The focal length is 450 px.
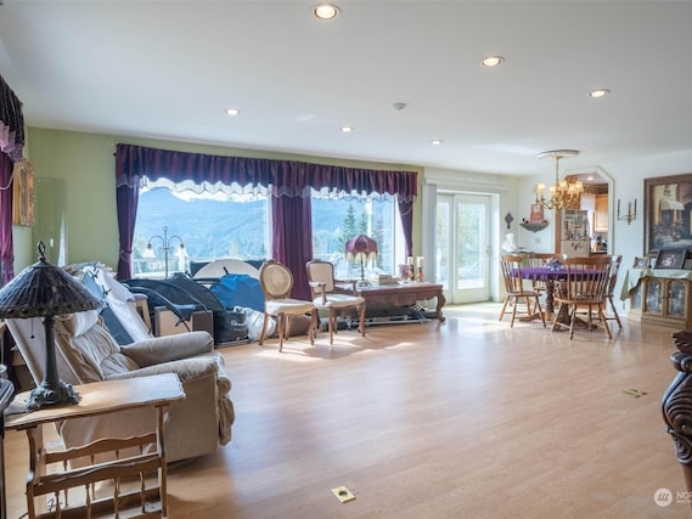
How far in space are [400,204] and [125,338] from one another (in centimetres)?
433

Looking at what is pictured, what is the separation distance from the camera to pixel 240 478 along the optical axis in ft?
7.09

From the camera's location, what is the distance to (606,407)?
2.94 metres

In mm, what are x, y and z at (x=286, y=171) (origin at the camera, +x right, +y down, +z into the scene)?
(-750, -1107, 5673)

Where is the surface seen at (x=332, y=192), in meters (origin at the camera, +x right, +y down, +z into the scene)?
(-0.18, -0.92, 6.13)

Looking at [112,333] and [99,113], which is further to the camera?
[99,113]

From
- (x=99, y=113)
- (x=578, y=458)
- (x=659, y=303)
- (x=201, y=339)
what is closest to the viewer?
(x=578, y=458)

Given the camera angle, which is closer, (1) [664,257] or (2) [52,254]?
(2) [52,254]

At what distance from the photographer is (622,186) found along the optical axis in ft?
20.7

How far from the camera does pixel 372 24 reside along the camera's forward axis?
230 centimetres

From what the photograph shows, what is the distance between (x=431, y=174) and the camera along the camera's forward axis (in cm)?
688

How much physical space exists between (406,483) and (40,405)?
1.55 meters

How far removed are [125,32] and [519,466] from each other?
3.03 m

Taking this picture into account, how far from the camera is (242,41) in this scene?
8.23ft

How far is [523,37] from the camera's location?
242 cm

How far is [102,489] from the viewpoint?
2.11m

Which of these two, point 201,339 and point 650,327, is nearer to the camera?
point 201,339

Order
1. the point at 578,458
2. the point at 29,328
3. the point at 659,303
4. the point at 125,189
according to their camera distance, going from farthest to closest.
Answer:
the point at 659,303 > the point at 125,189 > the point at 578,458 > the point at 29,328

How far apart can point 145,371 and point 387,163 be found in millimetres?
5058

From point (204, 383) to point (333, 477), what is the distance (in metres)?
0.77

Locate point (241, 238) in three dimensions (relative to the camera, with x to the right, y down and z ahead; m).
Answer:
(-1.31, -0.26, 5.66)

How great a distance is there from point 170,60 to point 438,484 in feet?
9.18

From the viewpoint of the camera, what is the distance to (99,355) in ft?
7.80
